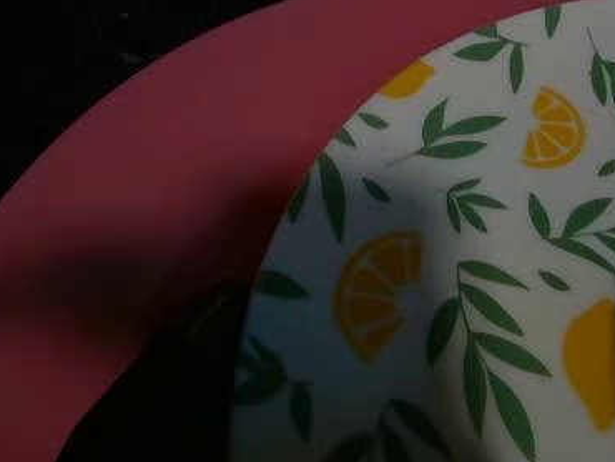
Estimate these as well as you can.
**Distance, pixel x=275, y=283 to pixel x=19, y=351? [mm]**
37 mm

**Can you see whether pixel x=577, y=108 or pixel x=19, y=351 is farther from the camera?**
pixel x=577, y=108

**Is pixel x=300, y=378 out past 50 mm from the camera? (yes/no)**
yes

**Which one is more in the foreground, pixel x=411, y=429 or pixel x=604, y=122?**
pixel x=411, y=429

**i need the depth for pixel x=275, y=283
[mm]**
101 mm

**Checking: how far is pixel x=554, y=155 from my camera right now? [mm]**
120 mm

